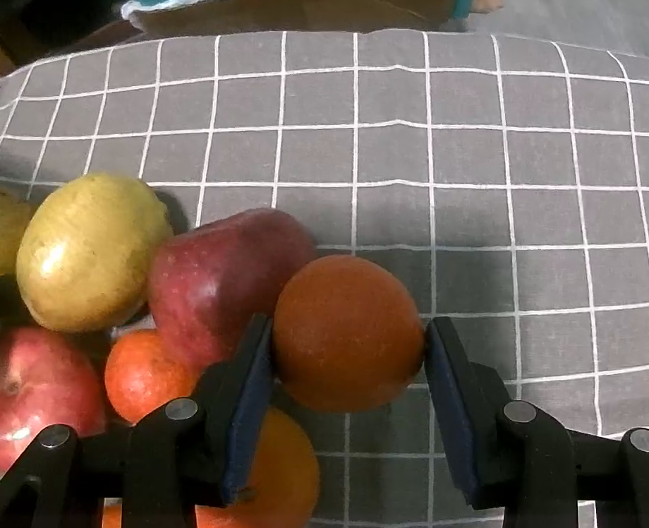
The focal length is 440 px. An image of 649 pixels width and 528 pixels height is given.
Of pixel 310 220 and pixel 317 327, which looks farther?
pixel 310 220

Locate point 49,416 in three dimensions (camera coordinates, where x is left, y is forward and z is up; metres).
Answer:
(0.108, 0.139, -0.062)

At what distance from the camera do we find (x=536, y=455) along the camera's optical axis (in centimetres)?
6.2

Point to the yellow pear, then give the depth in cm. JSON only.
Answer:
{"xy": [90, 251], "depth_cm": 15.5}

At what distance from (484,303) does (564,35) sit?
79.2cm

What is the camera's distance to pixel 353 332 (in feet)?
0.337

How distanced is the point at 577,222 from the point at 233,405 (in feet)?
0.635

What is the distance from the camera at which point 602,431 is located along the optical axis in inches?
6.49

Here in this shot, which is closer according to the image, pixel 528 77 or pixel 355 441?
pixel 355 441

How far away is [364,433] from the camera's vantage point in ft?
0.602

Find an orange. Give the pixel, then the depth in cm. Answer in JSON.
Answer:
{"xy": [348, 331], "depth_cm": 10.3}

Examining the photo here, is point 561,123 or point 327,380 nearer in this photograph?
point 327,380

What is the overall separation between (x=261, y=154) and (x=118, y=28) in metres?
0.613

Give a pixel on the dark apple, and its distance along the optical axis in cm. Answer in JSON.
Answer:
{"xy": [221, 279], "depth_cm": 14.3}

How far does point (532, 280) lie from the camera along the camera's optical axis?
194 millimetres

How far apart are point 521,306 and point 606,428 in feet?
0.252

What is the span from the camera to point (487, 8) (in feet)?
1.419

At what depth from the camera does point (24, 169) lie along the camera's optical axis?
0.232 meters

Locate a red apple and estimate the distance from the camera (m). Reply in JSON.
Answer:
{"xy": [29, 392], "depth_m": 0.141}

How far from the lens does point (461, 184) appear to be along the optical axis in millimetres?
209

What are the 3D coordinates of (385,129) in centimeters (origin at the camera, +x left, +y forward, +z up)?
(-3.1, 21.7, 7.0)

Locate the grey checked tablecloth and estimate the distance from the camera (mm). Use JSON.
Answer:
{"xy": [511, 186], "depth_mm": 205}
